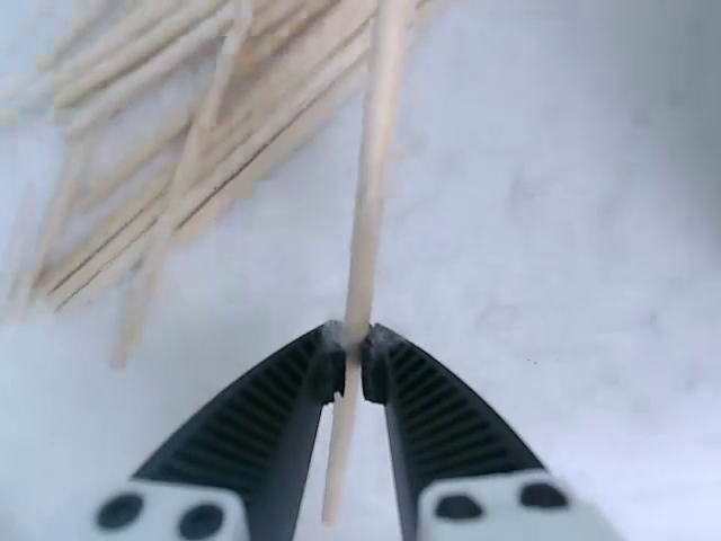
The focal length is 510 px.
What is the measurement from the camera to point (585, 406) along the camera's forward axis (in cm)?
20.6

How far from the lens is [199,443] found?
0.094 meters

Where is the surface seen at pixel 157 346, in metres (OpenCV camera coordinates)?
(-0.086, 0.036, 0.224)

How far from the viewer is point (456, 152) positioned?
0.622 feet

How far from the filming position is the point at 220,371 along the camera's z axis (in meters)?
0.222

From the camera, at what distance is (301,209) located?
20.0cm

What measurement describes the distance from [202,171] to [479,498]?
0.540 ft

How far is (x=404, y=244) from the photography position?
0.651 ft

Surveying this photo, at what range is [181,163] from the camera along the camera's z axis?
0.667 ft

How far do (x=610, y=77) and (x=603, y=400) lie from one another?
0.122 metres

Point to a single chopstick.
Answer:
[372, 169]

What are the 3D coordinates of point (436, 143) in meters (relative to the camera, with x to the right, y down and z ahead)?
(0.030, -0.044, 0.190)

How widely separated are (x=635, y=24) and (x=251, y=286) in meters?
0.169

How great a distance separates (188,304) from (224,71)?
0.313 ft

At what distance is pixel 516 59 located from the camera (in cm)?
18.0
